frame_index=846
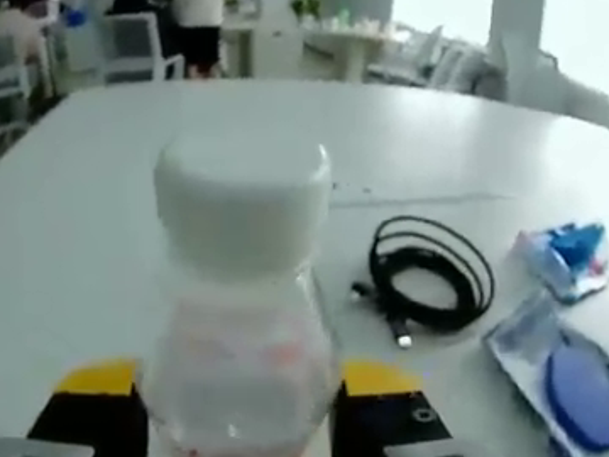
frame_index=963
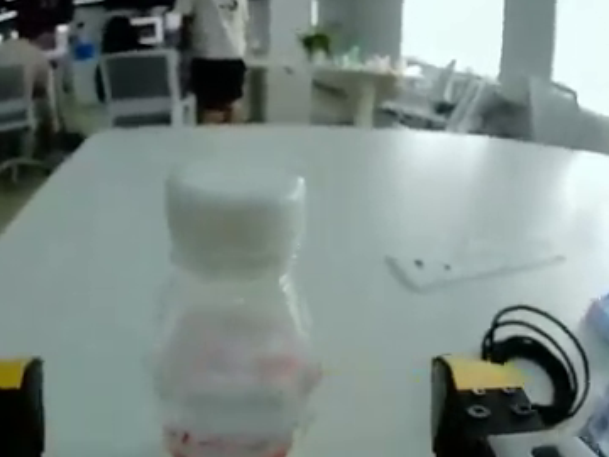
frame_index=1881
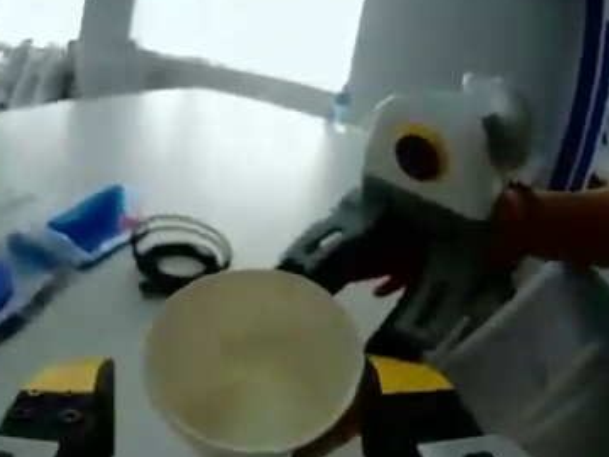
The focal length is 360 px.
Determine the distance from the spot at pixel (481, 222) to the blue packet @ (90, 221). 15.8 inches
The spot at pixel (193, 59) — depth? 88.9 inches
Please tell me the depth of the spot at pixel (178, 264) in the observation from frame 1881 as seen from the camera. 15.6 inches
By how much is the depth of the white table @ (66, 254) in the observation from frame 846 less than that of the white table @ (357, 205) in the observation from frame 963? 8.3 inches
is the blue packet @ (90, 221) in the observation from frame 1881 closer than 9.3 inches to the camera No
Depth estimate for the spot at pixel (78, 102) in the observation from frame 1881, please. 41.4 inches
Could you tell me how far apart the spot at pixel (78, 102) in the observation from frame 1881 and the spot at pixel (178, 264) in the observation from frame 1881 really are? 41.6 inches
